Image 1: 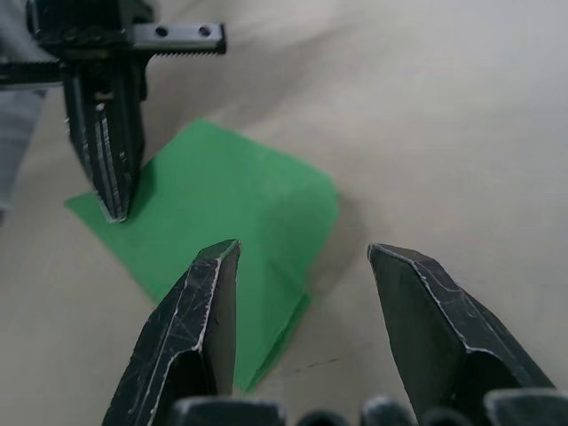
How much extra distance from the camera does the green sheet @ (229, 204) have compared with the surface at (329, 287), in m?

0.028 m

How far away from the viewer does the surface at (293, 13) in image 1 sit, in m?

0.181 m

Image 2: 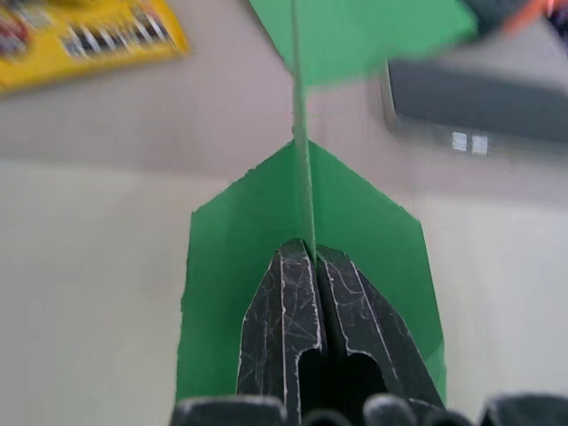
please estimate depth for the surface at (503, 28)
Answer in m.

0.265 m

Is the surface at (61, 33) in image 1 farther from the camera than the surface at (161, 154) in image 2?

no

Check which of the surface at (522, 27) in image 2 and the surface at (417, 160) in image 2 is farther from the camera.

the surface at (522, 27) in image 2

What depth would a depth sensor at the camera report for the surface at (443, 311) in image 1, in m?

0.064 m

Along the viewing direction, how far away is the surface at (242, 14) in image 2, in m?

0.248 m

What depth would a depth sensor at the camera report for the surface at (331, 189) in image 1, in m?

0.125 m

